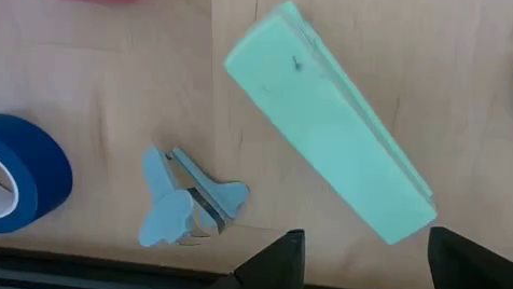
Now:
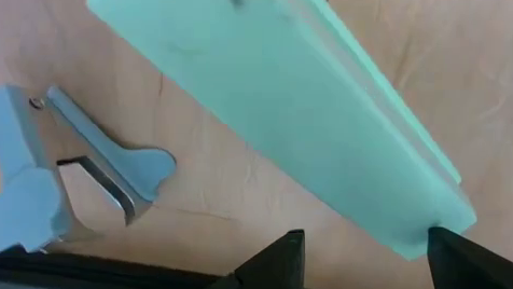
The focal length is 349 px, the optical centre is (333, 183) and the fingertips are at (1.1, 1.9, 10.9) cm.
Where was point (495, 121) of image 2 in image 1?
[469, 139]
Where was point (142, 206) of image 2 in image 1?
[228, 222]
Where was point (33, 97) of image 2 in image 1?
[167, 153]
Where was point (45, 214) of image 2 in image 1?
[182, 216]
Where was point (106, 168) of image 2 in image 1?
[206, 196]
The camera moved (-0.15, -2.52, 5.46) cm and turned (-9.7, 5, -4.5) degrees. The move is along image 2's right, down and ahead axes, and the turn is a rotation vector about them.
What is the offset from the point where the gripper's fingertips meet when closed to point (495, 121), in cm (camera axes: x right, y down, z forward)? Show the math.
Same point in image 1: (469, 139)
Lens distortion: small
Corrected for the turn = (469, 139) rotated by (9.7, -5, 4.5) degrees = (444, 89)
Disparity in x = 444 - 495 = -51 px
Pixels from centre = 444 - 333 = 111 px
Depth = (focal length · move right - pixels from centre · move ahead) / disparity = (349 · (-0.15) - 111 · 5.46) / (-51) = (-52.35 - 606.06) / (-51) = -658.41 / (-51) = 12.9 cm
Right of the camera = (x - centre x) · depth / focal length = (495 - 333) · 12.9 / 349 = 6.0 cm
Down from the camera = (y - centre y) · depth / focal length = (121 - 183) · 12.9 / 349 = -2.3 cm
Offset = (right, down, depth) - fingertips = (6.0, -2.3, 12.9) - (1.1, 1.9, 10.9) = (4.9, -4.2, 2.0) cm
Between the fingers? no
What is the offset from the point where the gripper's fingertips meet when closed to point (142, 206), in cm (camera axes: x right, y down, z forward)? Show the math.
Same point in image 1: (228, 222)
Lens distortion: small
Corrected for the turn = (228, 222) rotated by (9.7, -5, 4.5) degrees = (194, 153)
Disparity in y = 153 - 206 = -53 px
Pixels from centre = 153 - 183 = -30 px
Depth = (focal length · move down - pixels from centre · move ahead) / disparity = (349 · (-2.52) - (-30) · 5.46) / (-53) = (-879.48 - (-163.8)) / (-53) = -715.68 / (-53) = 13.5 cm
Right of the camera = (x - centre x) · depth / focal length = (142 - 333) · 13.5 / 349 = -7.4 cm
Down from the camera = (y - centre y) · depth / focal length = (206 - 183) · 13.5 / 349 = 0.9 cm
Offset = (right, down, depth) - fingertips = (-7.4, 0.9, 13.5) - (1.1, 1.9, 10.9) = (-8.5, -1.0, 2.6) cm
Between the fingers? no
